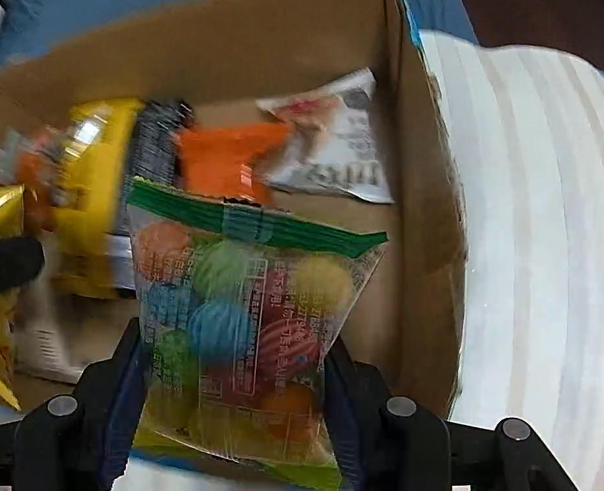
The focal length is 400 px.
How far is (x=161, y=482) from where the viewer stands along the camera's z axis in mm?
251

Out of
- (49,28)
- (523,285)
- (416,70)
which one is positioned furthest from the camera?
(49,28)

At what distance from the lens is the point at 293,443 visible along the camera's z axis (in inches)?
4.32

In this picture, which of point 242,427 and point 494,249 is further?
point 494,249

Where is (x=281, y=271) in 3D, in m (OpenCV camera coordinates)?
(-0.005, 0.006, 0.099)

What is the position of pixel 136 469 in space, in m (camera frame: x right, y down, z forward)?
(-0.118, 0.174, 0.255)

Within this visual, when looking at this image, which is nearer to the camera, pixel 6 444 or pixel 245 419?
pixel 6 444

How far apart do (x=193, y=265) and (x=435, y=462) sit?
74 mm

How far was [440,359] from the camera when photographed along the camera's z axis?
16.2cm

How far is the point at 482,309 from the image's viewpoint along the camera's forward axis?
23.4cm

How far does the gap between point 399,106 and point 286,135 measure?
0.08 meters

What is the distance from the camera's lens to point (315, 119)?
0.25m

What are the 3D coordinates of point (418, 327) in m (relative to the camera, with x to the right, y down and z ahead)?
(0.061, 0.042, 0.198)

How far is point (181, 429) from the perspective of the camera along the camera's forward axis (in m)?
0.11

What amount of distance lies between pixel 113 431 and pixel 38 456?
0.77 inches

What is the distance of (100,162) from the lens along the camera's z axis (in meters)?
0.27

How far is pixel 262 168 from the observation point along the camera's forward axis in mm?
253

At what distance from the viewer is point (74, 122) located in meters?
0.28

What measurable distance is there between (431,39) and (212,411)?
308mm

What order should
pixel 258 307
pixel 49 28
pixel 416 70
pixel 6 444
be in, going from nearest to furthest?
pixel 6 444
pixel 258 307
pixel 416 70
pixel 49 28

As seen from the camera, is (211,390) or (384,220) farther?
(384,220)

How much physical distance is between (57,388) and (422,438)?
0.903 feet

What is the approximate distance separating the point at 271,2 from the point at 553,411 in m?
0.30
